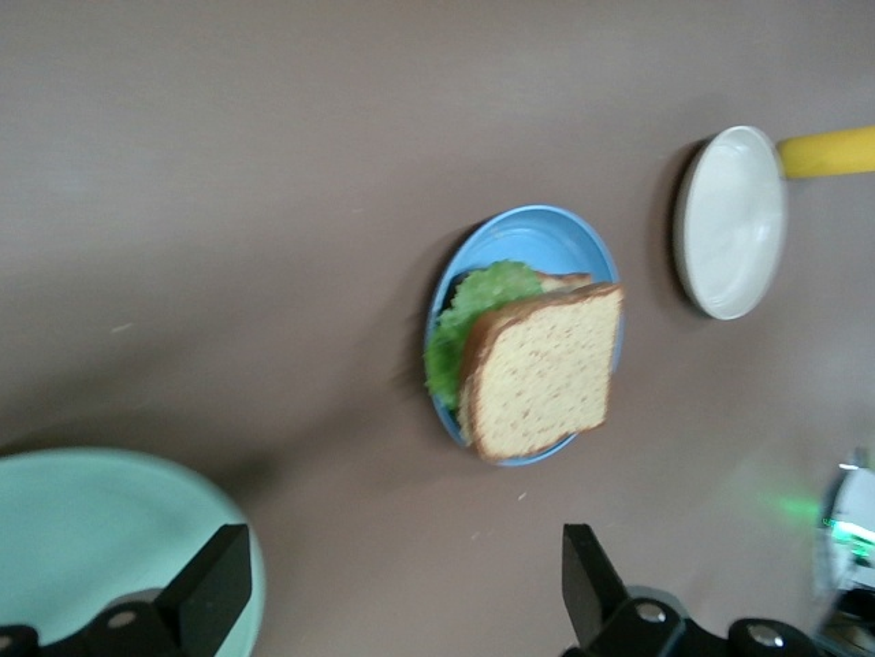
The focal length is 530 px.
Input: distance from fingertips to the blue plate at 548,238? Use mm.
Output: around 312 millimeters
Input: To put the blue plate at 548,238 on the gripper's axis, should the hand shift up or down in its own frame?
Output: up
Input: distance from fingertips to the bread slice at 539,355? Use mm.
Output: around 209 millimeters
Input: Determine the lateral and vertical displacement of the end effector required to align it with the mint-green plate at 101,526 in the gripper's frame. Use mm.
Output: left by 164 millimeters / down by 45 millimeters
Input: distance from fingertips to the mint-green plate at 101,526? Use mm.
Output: around 198 millimeters
